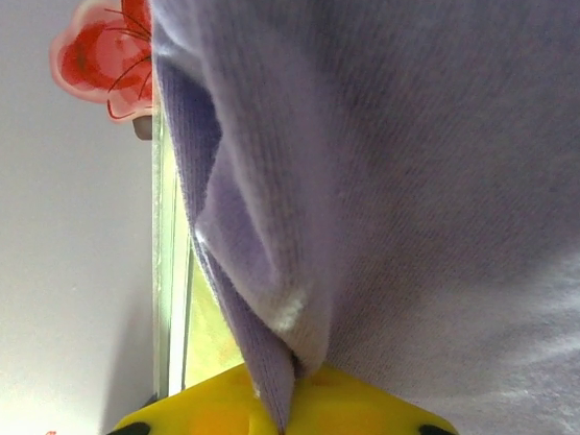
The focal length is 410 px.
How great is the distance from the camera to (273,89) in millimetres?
67

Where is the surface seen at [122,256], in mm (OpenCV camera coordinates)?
(-105, 24, 252)

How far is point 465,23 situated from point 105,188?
0.630 ft

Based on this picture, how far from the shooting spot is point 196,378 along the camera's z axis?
0.221 metres

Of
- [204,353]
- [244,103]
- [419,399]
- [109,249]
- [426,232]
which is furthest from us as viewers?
[109,249]

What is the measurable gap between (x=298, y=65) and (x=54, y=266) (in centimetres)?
19.4

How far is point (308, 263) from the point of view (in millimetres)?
76

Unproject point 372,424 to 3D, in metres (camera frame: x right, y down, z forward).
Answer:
(0.014, 0.035, 0.069)

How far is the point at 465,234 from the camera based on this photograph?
0.310 feet

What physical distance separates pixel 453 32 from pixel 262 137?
4.2 centimetres

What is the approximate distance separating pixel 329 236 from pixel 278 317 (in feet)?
0.065

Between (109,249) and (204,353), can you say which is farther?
(109,249)

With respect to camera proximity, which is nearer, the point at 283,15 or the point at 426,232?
the point at 283,15

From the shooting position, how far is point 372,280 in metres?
0.098

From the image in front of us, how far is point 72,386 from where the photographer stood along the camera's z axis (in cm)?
26.7

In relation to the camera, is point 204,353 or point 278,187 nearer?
point 278,187

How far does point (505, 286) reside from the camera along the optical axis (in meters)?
0.101

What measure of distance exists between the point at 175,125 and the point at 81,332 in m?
0.230

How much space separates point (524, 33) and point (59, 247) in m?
0.214

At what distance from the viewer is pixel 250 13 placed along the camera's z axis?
0.206ft

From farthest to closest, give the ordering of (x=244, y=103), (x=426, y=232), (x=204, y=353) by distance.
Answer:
(x=204, y=353) → (x=426, y=232) → (x=244, y=103)

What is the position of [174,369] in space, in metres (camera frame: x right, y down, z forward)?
(-0.075, 0.099, 0.261)

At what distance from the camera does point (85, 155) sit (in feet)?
0.644
